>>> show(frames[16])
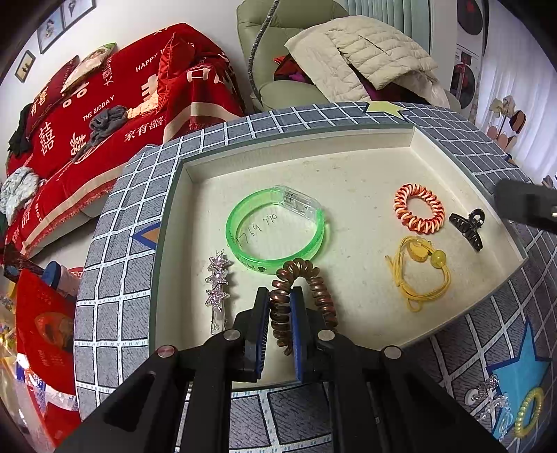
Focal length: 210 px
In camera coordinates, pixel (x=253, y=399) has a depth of 104 mm.
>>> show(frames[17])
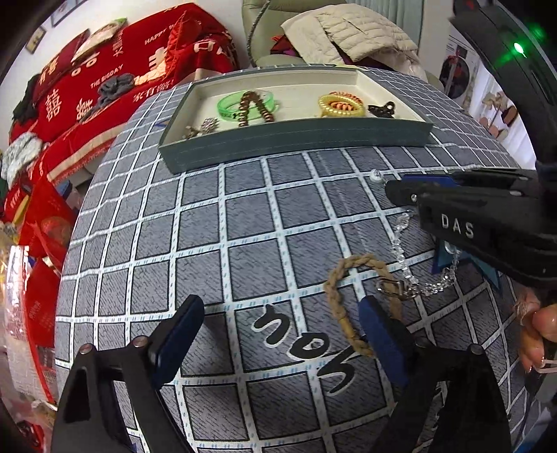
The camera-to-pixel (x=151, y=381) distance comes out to 49 mm.
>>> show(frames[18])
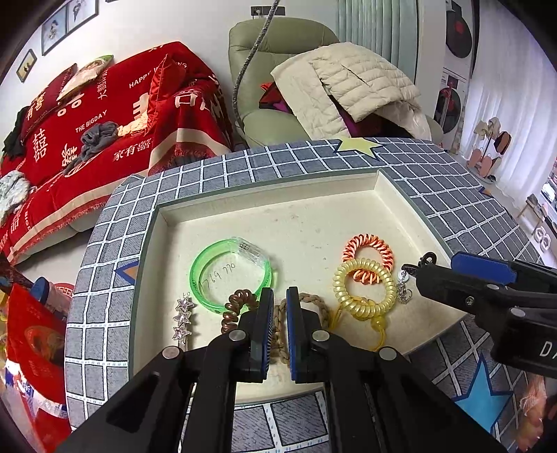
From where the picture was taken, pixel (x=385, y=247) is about 197 mm away.
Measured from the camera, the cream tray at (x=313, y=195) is 267 mm away.
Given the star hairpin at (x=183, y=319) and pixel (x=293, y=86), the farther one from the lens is pixel (x=293, y=86).
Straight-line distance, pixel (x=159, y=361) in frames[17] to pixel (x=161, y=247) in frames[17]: 103 mm.
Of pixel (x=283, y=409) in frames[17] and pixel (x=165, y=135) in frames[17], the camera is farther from pixel (x=165, y=135) in frames[17].
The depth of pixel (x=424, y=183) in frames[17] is 111 mm.
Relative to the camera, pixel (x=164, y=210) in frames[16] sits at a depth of 157 mm.
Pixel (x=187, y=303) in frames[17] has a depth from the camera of 97 mm.
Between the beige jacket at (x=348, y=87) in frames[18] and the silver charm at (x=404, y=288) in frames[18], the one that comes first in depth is the silver charm.
